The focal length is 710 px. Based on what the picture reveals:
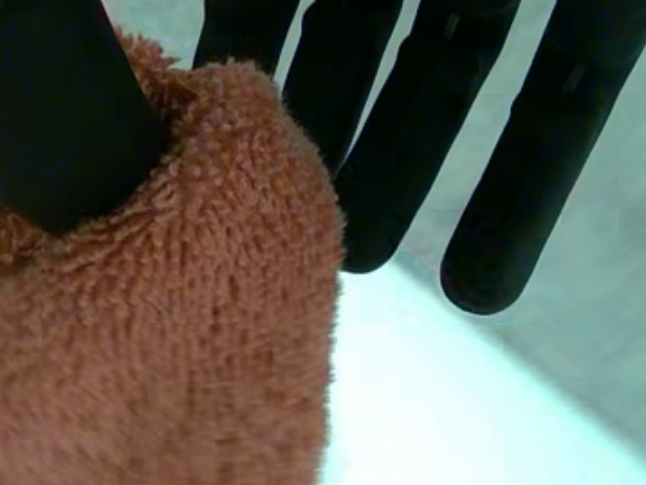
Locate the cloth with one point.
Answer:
(22, 478)

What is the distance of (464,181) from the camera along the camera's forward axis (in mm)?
631

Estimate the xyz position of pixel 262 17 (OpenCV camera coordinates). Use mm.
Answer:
(-11, -41, 133)

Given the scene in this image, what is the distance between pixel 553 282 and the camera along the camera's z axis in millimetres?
621

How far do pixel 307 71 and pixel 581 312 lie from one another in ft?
1.765

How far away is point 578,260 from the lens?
0.611 metres

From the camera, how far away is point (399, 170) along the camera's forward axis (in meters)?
0.133

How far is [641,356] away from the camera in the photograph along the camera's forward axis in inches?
23.90

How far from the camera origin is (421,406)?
464 millimetres

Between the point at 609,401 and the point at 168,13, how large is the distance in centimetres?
54.2

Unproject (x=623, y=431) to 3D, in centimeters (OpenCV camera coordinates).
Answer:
(25.8, 16.4, 62.4)

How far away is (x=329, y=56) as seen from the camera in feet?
0.442

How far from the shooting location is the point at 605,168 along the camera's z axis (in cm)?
59.1
